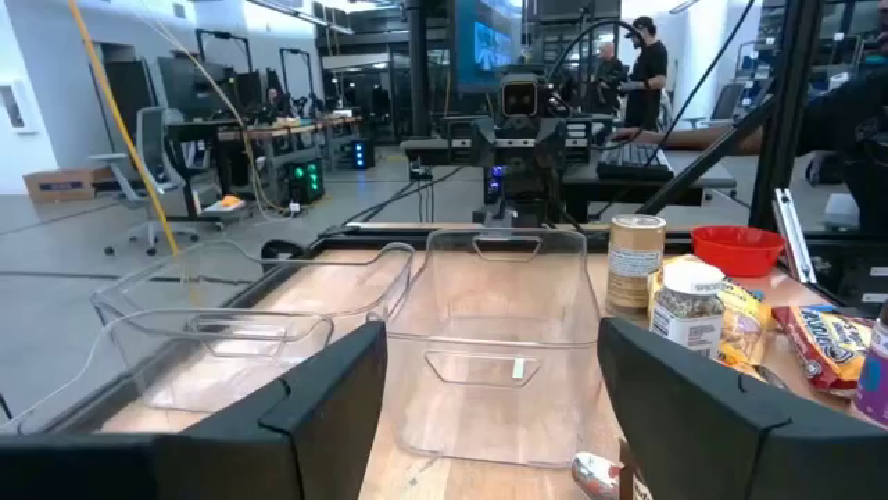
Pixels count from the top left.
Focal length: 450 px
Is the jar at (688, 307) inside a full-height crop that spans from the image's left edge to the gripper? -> no
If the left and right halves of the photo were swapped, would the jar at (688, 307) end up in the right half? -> no
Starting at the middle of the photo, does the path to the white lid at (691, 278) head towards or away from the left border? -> away from
